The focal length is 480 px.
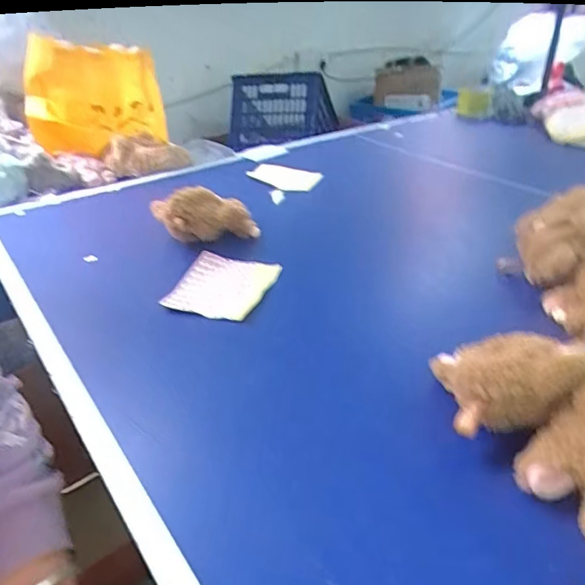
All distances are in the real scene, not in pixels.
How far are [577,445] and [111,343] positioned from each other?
17.04 inches

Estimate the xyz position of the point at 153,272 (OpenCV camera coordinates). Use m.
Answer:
(-0.164, -0.023, 0.569)

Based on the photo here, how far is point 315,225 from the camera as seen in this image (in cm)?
79.7

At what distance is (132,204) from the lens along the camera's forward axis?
0.683 metres

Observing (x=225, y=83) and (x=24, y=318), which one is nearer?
(x=24, y=318)

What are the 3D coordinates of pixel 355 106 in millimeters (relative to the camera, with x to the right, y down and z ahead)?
(268, -793, 2059)

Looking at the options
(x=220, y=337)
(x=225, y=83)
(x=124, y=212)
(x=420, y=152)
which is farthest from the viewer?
(x=225, y=83)

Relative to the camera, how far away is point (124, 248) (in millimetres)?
611

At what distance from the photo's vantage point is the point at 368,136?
1.022 metres

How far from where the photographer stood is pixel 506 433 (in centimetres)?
35.5

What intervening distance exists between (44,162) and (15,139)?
3.64 inches

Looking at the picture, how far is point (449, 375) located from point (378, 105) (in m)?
1.938

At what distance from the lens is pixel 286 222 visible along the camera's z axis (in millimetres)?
795

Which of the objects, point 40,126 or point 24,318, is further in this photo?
point 40,126

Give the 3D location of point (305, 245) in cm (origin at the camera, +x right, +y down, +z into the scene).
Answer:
(2.2, -7.8, 81.3)

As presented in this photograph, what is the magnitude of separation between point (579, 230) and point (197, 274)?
422mm

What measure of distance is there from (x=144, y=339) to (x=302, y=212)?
382 millimetres

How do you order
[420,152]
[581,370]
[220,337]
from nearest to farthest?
1. [581,370]
2. [220,337]
3. [420,152]

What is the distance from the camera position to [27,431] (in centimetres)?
37.5

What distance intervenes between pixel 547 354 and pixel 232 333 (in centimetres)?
28.6

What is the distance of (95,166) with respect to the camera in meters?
0.860

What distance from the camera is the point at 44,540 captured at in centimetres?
32.8

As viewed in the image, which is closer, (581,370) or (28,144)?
(581,370)
